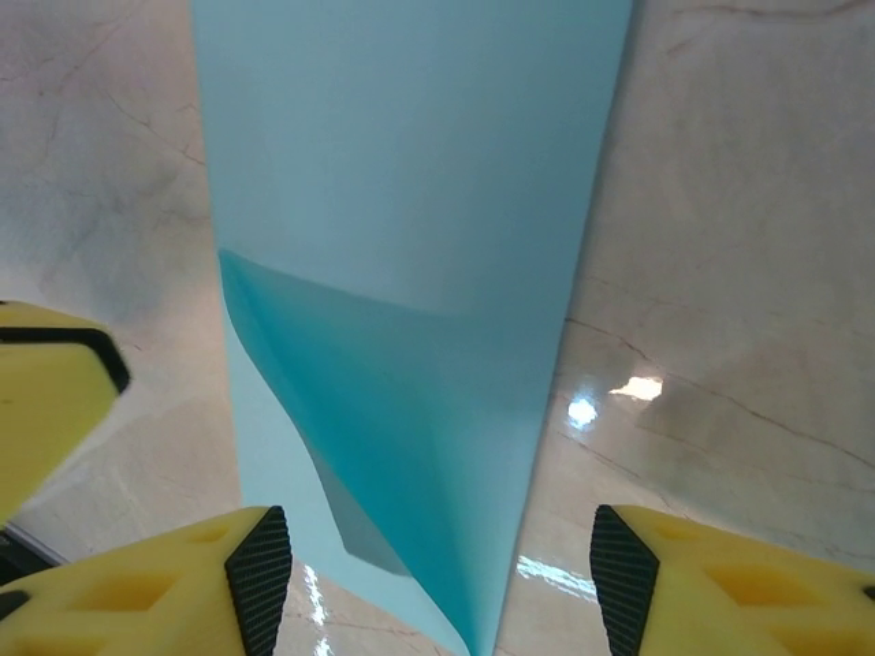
For the TCP to aim directly at the paper at (412,179), the required in-plane correction is 0.005m to the left and 0.052m up.
